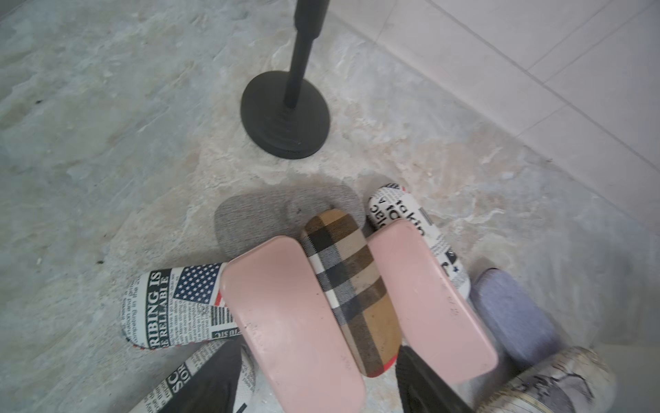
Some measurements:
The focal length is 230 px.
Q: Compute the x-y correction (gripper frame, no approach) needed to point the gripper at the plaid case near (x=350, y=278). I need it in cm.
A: 2.7 centimetres to the right and 5.2 centimetres down
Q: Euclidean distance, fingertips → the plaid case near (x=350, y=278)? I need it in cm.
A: 11.6 centimetres
